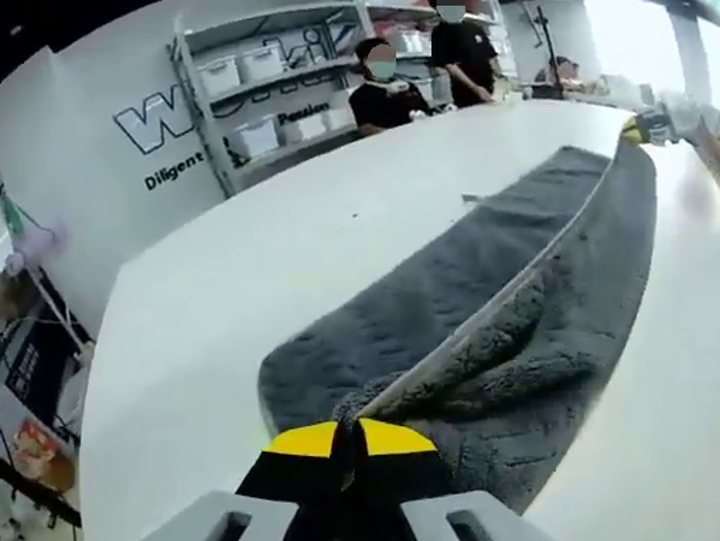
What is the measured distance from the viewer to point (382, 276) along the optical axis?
0.932ft

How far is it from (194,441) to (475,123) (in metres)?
1.08

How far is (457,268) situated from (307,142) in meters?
2.09

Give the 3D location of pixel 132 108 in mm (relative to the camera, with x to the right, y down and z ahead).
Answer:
(-1757, -1327, 1589)

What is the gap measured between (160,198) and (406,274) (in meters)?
2.46

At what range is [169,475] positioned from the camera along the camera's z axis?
0.510 feet

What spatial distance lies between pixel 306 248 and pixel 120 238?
2307mm

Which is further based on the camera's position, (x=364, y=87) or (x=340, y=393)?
(x=364, y=87)

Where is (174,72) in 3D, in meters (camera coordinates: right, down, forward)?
(-1.470, -1.654, 1.701)

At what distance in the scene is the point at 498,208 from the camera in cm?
32.2

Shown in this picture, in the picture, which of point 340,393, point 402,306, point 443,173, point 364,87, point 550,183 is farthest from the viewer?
point 364,87

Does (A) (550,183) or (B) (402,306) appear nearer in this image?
(B) (402,306)

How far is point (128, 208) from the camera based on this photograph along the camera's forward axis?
181.5cm

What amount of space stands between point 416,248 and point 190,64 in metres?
1.96

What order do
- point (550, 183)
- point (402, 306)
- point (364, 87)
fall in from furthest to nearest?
point (364, 87) → point (550, 183) → point (402, 306)

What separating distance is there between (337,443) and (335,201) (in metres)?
0.47

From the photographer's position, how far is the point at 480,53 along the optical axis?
55.97 inches

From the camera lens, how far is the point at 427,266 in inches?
10.71

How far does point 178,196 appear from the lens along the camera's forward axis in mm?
2088

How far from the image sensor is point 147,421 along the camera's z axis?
20.5 centimetres

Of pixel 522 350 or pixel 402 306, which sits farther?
pixel 402 306

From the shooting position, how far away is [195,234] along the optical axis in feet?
2.18

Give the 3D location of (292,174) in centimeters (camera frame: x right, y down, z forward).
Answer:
(-20.1, -29.0, 85.7)
